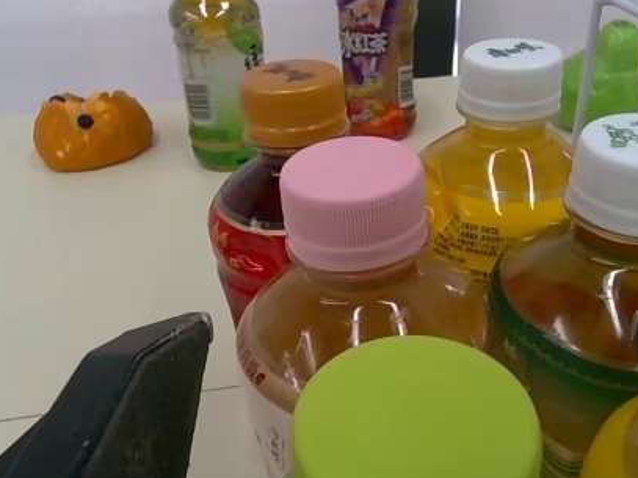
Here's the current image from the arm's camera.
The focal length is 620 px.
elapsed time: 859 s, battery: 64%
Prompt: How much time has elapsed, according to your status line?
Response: 859 s

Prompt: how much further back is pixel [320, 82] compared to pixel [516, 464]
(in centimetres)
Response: 10.9 cm

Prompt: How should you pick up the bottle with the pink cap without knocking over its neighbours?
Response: Grip its cap gently and lift straight up.

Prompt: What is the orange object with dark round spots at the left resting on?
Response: The orange object is resting on the pale tabletop.

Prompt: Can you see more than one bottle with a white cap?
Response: Yes, more than one.

